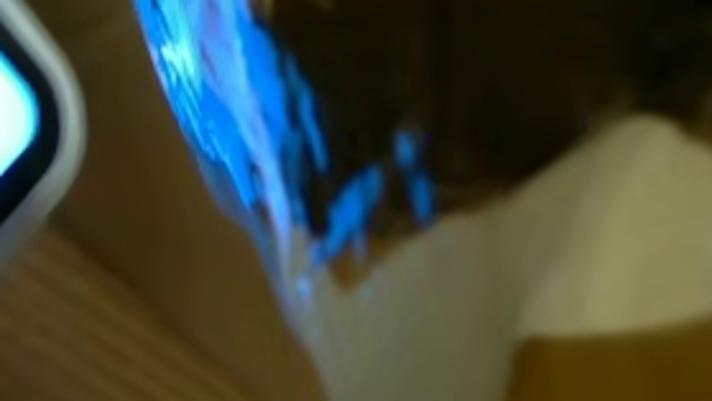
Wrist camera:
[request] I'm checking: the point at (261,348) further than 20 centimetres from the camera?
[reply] yep
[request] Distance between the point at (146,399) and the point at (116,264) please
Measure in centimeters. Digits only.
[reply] 4.8
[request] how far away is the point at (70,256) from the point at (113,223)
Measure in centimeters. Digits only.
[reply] 2.0
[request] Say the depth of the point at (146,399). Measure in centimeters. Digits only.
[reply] 30.3
